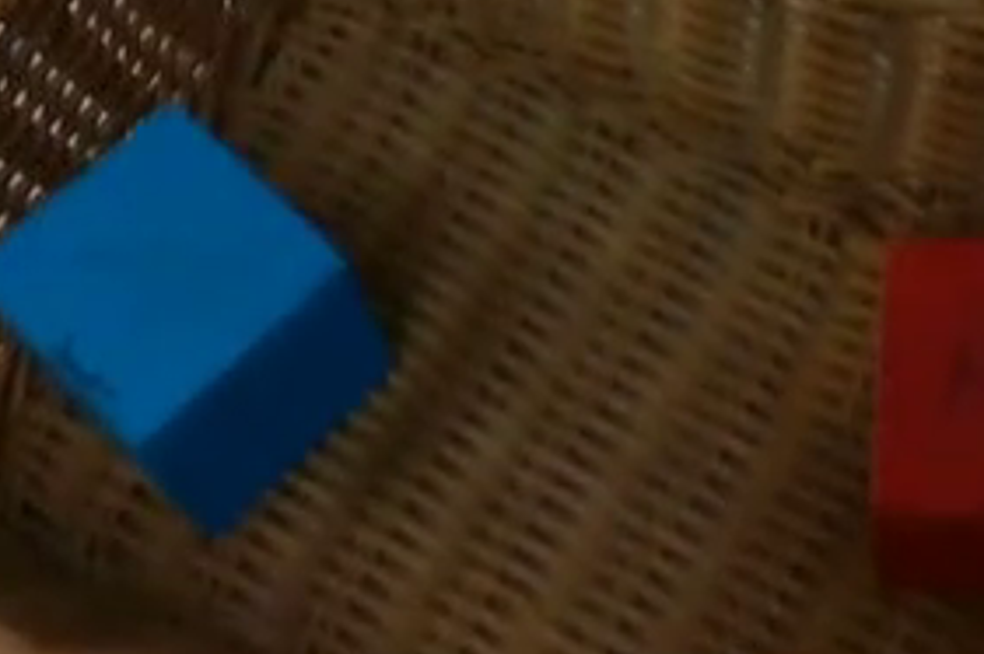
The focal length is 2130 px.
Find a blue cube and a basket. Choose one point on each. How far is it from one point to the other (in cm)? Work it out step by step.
Blue cube: pixel (194, 313), depth: about 37.2 cm
Basket: pixel (614, 110), depth: about 43.9 cm
Difference in the image plane: about 8.3 cm
Depth difference = 43.9 - 37.2 = 6.7 cm
Total distance = sqrt(difference in the image plane^2 + depth difference^2) = sqrt(8.3^2 + 6.7^2) = 10.7 cm
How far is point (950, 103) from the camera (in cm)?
39.3
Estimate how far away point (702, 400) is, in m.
0.410
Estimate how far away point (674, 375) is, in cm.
41.3
